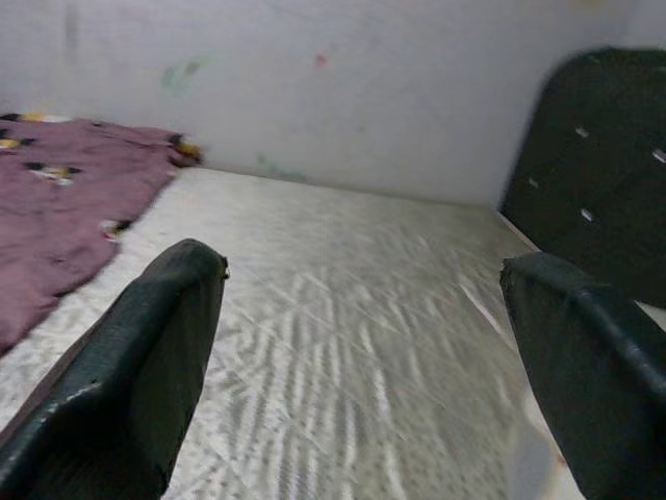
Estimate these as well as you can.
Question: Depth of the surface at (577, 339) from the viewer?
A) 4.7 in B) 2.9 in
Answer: B)

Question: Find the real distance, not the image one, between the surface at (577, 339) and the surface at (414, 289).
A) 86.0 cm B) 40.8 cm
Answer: A)

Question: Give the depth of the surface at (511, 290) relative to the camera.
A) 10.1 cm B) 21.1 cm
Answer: A)

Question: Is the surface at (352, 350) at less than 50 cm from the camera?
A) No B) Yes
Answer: A)

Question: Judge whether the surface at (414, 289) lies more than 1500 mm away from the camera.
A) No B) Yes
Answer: A)

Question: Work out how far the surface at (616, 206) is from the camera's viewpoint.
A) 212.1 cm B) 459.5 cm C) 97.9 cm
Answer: C)

